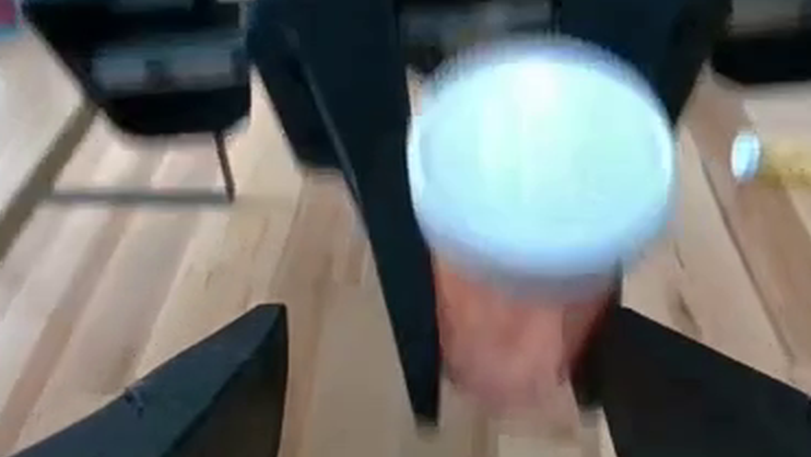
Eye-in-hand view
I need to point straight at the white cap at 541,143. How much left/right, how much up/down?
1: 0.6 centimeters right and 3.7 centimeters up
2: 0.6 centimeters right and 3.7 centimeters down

1

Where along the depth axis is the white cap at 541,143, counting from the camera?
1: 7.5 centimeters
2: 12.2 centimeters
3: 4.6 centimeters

1

